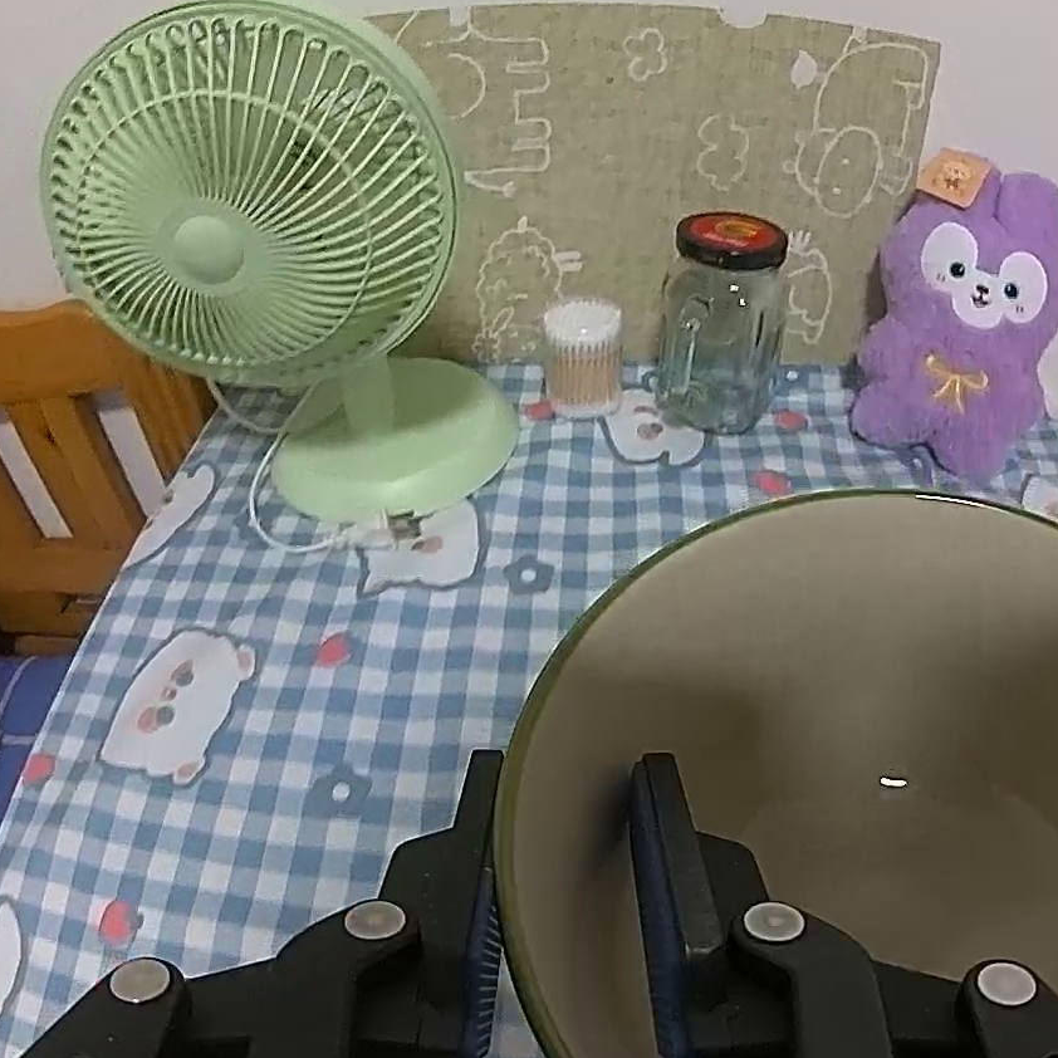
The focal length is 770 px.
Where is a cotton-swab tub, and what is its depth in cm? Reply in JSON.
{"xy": [584, 356], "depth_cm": 50.1}
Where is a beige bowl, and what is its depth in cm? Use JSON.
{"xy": [911, 701], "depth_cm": 13.7}
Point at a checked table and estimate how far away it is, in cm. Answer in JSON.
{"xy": [308, 651], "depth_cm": 40.1}
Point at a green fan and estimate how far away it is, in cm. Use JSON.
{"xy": [258, 261], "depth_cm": 30.1}
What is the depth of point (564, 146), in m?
0.467
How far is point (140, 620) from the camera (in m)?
0.416
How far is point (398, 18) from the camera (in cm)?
39.9
